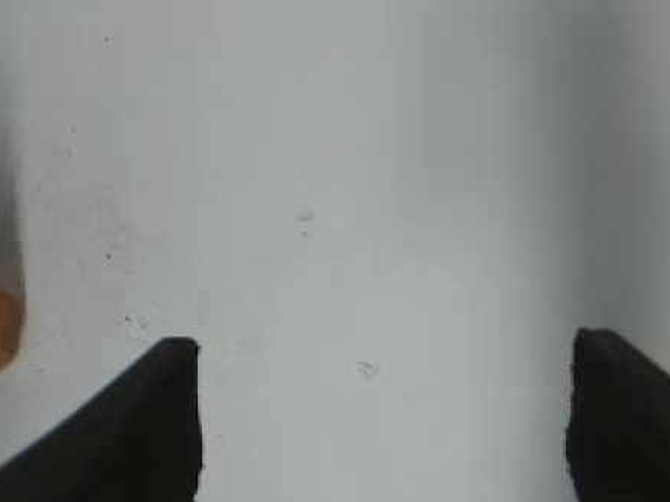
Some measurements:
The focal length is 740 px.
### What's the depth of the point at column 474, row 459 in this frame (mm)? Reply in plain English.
The camera is separated from the point at column 474, row 459 by 375 millimeters.

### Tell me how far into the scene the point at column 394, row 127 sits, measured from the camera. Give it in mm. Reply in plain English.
Seen from the camera, the point at column 394, row 127 lies at a depth of 373 millimeters.

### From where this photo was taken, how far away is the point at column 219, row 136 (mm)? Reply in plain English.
Seen from the camera, the point at column 219, row 136 lies at a depth of 395 millimeters.

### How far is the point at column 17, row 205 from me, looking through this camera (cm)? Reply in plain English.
From where the picture was taken, the point at column 17, row 205 is about 42.5 centimeters away.

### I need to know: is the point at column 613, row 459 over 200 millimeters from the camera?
No

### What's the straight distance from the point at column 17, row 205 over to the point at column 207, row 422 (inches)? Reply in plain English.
The 3D distance between the point at column 17, row 205 and the point at column 207, row 422 comes to 6.3 inches.

